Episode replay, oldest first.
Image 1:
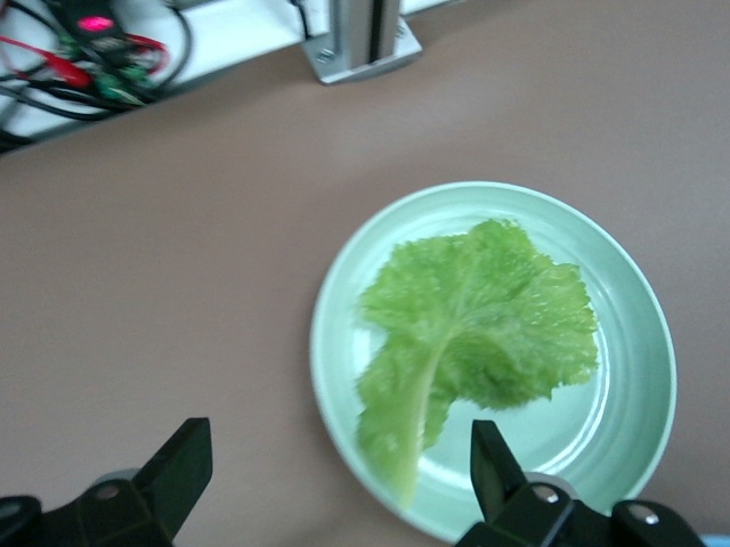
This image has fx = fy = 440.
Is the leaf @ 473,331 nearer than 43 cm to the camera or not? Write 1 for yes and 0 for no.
1
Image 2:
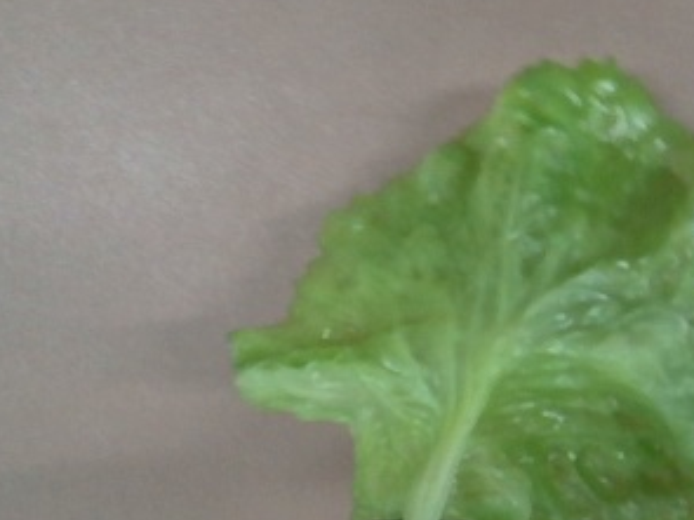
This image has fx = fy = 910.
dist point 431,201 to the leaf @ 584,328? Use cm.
4.8 cm
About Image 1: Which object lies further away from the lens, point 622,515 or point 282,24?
point 282,24
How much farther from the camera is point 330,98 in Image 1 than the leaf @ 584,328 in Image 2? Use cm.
12.4 cm
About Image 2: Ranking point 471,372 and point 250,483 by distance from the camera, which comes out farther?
point 250,483
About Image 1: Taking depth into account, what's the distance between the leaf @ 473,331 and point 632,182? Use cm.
17.1 cm
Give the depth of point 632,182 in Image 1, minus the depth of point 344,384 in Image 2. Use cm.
10.9 cm
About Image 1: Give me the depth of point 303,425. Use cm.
24.7 cm
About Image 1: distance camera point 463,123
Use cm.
31.6 cm
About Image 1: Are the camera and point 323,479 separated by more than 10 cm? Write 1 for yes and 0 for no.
1
